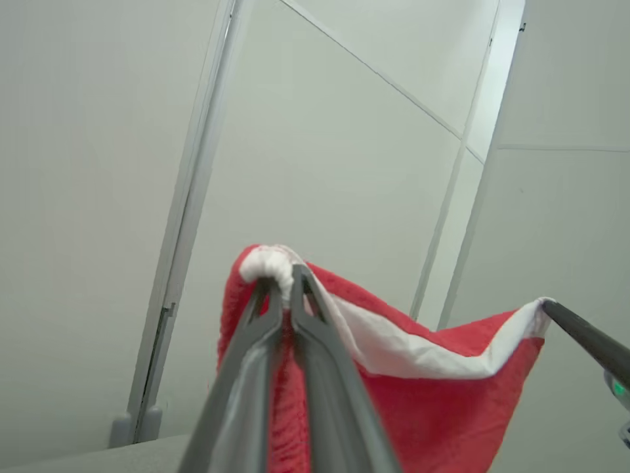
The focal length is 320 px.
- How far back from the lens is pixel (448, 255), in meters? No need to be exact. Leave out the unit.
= 1.23
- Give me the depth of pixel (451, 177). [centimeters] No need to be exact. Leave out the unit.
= 129
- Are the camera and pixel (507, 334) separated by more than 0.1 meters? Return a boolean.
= True
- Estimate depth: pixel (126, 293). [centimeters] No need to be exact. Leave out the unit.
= 63
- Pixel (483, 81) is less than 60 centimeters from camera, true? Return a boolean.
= False
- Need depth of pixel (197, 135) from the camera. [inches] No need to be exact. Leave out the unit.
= 25
